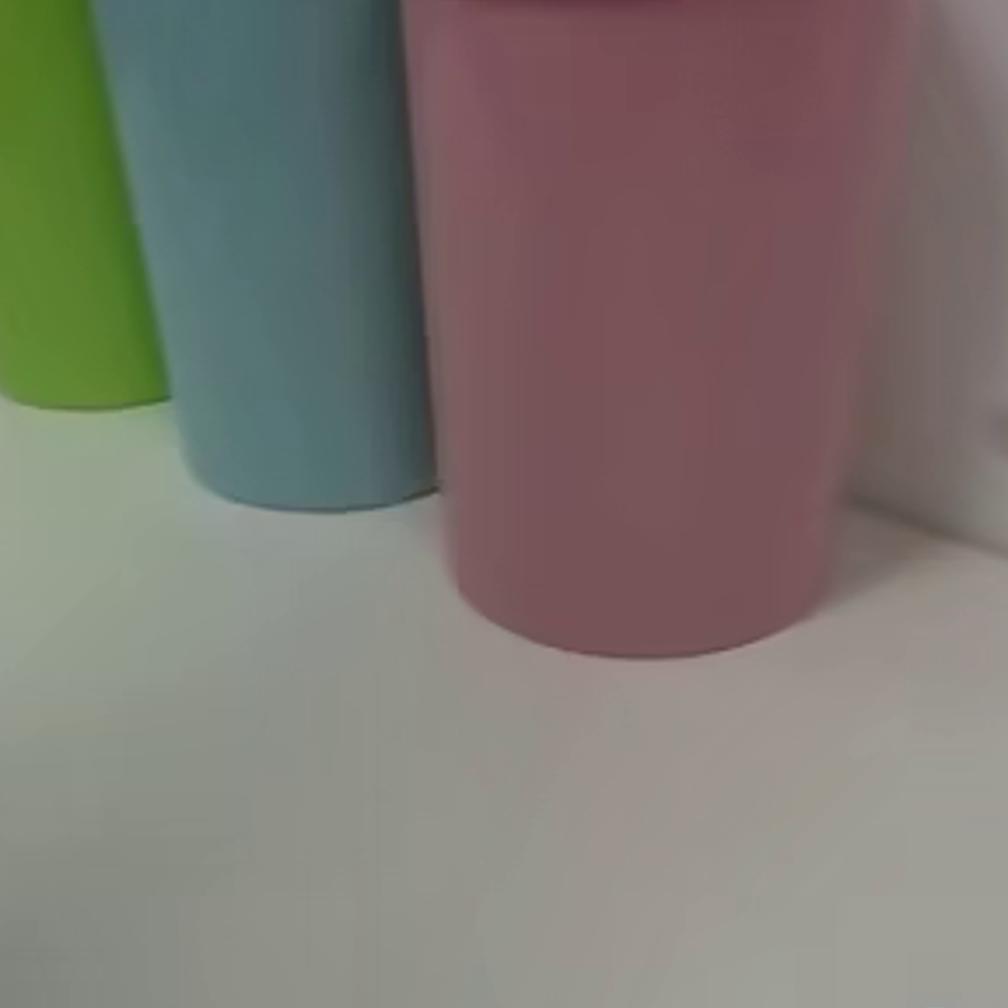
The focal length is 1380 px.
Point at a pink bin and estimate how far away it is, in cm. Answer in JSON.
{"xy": [649, 201], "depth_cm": 38.2}
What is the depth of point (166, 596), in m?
0.534
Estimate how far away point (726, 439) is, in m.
0.427
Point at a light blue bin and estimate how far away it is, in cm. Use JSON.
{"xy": [253, 78], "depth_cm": 46.5}
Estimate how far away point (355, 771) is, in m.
0.447
